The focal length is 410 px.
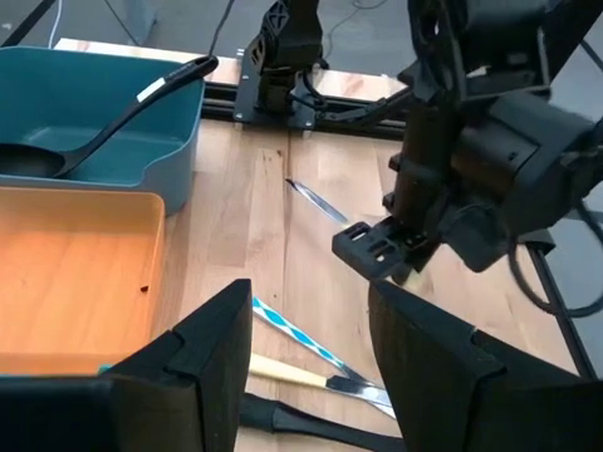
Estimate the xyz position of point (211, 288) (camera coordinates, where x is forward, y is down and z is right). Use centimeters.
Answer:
(45.7, 7.1, -10.3)

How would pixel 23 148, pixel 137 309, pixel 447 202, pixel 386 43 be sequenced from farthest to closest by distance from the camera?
pixel 386 43, pixel 23 148, pixel 137 309, pixel 447 202

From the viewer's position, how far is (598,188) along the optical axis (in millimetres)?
2081

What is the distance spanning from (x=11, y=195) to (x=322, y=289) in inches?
14.35

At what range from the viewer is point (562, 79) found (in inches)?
108.49

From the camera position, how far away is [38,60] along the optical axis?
0.50m

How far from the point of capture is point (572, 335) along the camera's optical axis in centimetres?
49.8

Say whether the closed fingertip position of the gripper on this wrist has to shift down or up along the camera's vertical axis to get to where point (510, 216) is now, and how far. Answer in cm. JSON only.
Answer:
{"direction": "up", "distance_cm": 2.6}

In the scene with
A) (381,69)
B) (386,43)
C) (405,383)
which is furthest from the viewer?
(386,43)

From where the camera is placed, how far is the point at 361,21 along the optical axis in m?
2.90

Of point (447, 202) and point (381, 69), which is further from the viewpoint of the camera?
point (381, 69)

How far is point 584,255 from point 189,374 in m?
2.11

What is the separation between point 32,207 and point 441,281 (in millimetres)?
494

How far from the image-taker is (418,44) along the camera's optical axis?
285 mm

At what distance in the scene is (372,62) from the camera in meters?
2.58

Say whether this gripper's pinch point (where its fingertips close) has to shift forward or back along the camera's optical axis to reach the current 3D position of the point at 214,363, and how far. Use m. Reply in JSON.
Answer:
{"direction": "back", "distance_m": 0.043}

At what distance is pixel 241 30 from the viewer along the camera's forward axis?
258.2 centimetres

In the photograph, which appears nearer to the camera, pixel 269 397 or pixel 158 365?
pixel 158 365

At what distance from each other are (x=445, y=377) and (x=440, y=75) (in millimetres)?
254

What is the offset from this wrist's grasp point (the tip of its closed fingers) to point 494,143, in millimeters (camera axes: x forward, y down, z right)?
(156, -72, 119)

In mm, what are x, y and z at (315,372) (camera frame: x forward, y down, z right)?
(418, 150, 14)

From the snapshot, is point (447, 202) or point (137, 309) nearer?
point (447, 202)

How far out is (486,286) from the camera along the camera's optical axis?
524 mm

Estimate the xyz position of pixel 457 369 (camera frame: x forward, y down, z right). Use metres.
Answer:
(0.064, 0.022, 0.024)

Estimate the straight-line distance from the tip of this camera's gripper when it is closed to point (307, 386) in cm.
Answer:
32.9

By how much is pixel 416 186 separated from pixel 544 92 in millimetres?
107

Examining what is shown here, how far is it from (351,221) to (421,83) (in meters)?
0.27
